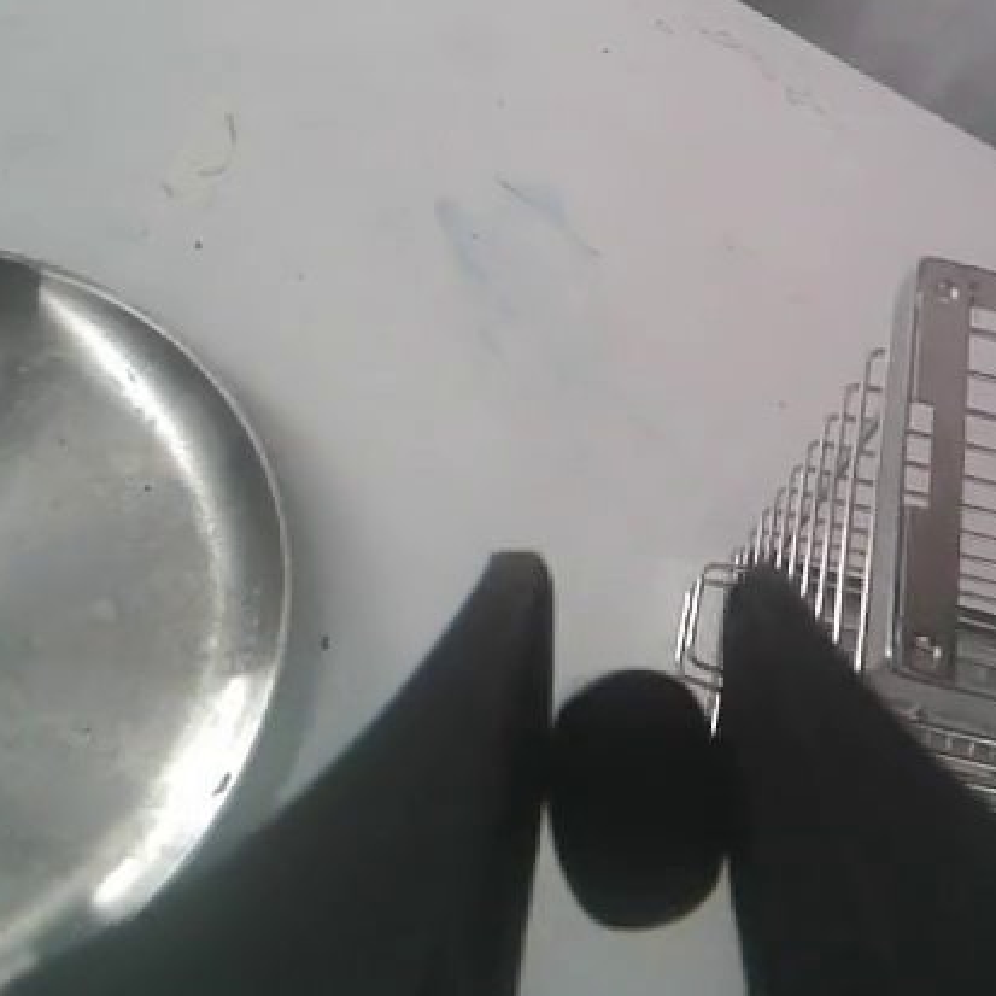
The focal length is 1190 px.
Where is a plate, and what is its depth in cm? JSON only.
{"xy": [95, 553], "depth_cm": 42.1}
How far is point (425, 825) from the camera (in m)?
0.081
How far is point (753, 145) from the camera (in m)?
0.591
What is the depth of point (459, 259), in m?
0.521
